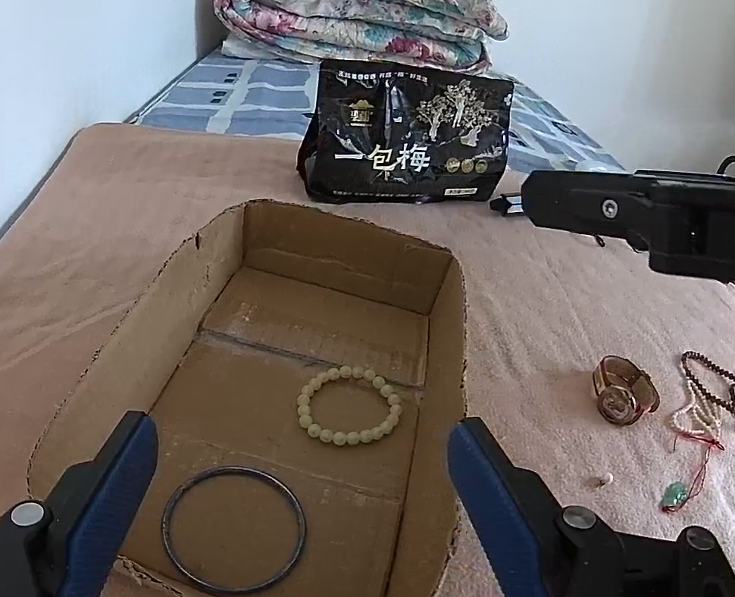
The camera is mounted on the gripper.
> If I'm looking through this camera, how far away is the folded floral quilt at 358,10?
Somewhere near 39.2 inches.
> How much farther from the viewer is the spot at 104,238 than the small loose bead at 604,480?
3.6 inches farther.
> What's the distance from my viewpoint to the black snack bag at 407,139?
The depth is 18.7 inches.
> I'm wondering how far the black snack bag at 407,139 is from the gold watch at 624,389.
Approximately 12.7 inches.
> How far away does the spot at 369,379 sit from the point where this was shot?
I'd say 11.5 inches.
